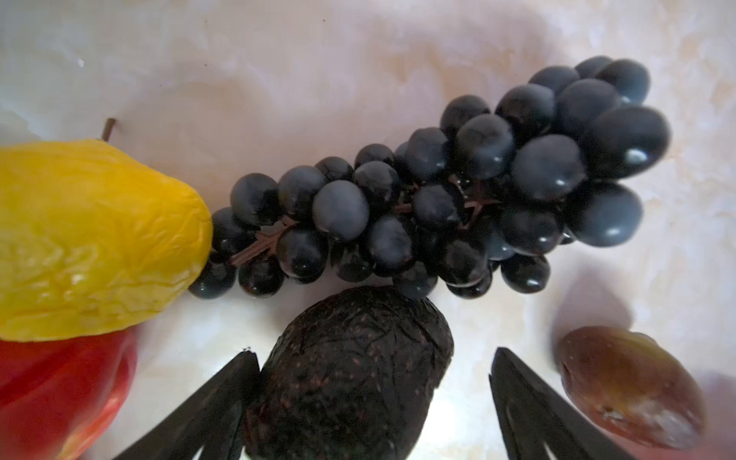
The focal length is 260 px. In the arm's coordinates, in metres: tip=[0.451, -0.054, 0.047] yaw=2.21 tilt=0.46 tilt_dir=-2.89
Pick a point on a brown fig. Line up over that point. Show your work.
Brown fig: at (629, 382)
Where the gripper would land: (371, 365)
Error right in the picture: about 0.114 m
Error up in the picture: about -0.018 m
Picture right, in the arm's axes = (cos(yaw), sin(yaw)) = (cos(2.21), sin(2.21)) = (-0.597, 0.803)
Picture up, in the arm's axes = (-sin(yaw), cos(yaw)) = (-0.803, -0.597)
Move = error right * picture right + error up * picture up = 0.114 * (-0.597, 0.803) + (-0.018) * (-0.803, -0.597) = (-0.054, 0.102) m
New position = tip + move = (0.451, -0.054) + (-0.054, 0.102) = (0.397, 0.048) m
Distance to move = sqrt((-0.054)^2 + 0.102^2) = 0.115 m
Lined up before moving (within 0.02 m)? 0.115 >= 0.02, so no
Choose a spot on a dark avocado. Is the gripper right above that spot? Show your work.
Dark avocado: at (350, 373)
Where the gripper would land: (371, 365)
Error right in the picture: about -0.010 m
Error up in the picture: about 0.009 m, ignoring height (the point only appears below the landing spot because of the viewpoint)
Picture right, in the arm's axes = (cos(yaw), sin(yaw)) = (cos(2.21), sin(2.21)) = (-0.597, 0.803)
Picture up, in the arm's axes = (-sin(yaw), cos(yaw)) = (-0.803, -0.597)
Move = error right * picture right + error up * picture up = -0.010 * (-0.597, 0.803) + 0.009 * (-0.803, -0.597) = (-0.001, -0.013) m
New position = tip + move = (0.451, -0.054) + (-0.001, -0.013) = (0.450, -0.067) m
Distance to move = sqrt((-0.001)^2 + (-0.013)^2) = 0.013 m
Lined up (within 0.02 m)? 0.013 < 0.02, so yes
